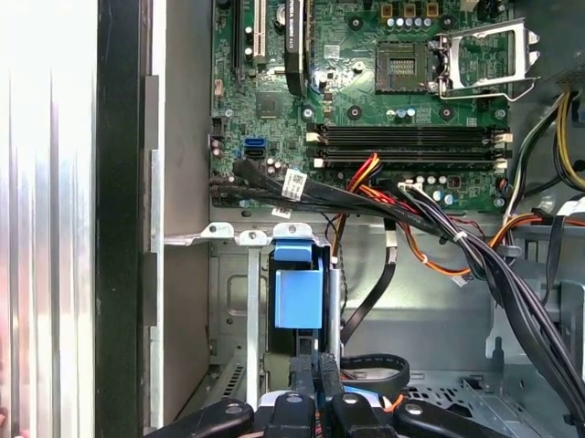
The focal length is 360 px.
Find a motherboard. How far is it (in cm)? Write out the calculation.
Position in the image: (325, 84)
Opposite edges: (212, 100), (507, 106)
Span in the image = √((507 - 212)² + (106 - 100)²) = 295 px
Actual span ≈ 24.3 cm
Distance from the camera = focal length × actual span / span in the image = 360 × 24.3 / 295 = 29.7 cm
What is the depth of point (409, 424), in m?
0.097
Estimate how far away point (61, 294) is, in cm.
33.2
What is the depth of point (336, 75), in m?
0.300
